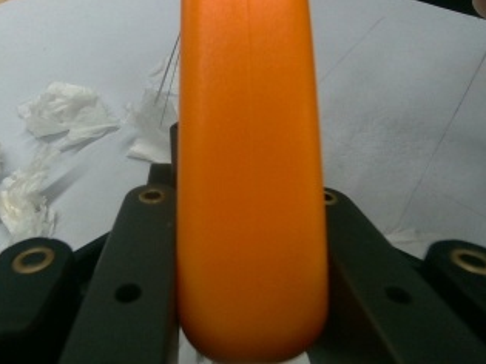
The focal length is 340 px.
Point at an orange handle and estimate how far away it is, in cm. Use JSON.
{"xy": [252, 215], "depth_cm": 6.2}
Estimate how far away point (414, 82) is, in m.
0.264
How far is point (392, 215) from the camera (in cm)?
18.8
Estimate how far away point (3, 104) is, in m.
0.238
